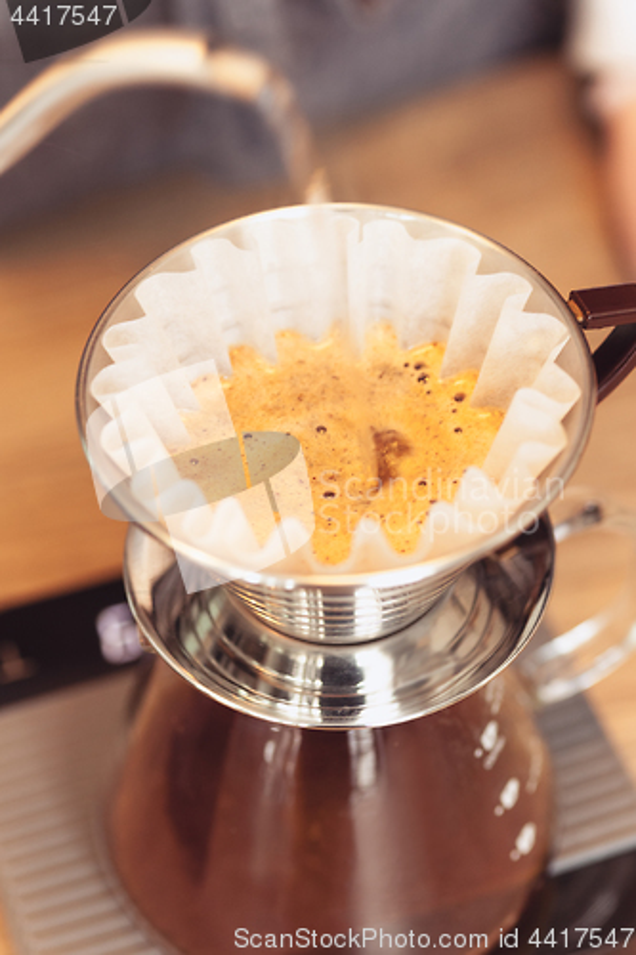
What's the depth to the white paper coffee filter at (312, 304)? 34.2 cm from the camera.
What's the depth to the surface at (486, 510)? 29.2 cm from the camera.
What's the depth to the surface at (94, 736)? 43.3 cm from the camera.
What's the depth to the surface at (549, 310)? 30.9 cm from the camera.
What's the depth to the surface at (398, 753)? 34.5 cm from the camera.
